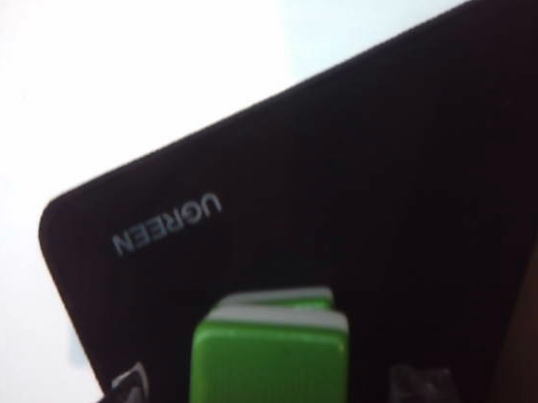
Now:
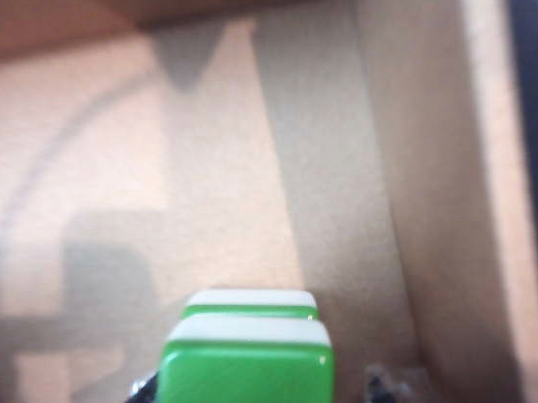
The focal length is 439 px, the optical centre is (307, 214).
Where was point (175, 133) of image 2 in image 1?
out of view
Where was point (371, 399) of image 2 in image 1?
on the gripper
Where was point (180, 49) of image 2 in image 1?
out of view
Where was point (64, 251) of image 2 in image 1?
out of view
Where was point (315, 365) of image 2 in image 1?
moved
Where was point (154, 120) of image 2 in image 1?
out of view
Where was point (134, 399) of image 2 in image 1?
on the gripper
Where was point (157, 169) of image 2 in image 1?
out of view
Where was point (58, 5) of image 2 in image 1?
out of view
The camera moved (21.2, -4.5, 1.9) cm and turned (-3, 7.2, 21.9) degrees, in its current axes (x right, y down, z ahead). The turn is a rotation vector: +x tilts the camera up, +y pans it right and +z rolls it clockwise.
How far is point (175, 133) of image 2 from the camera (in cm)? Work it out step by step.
Same point in image 1: out of view, so can't triangulate
Estimated depth ≈ 11.6 cm
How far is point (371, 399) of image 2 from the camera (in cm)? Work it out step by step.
Same point in image 1: it moves with the camera, so can't triangulate
Estimated depth ≈ 8.8 cm
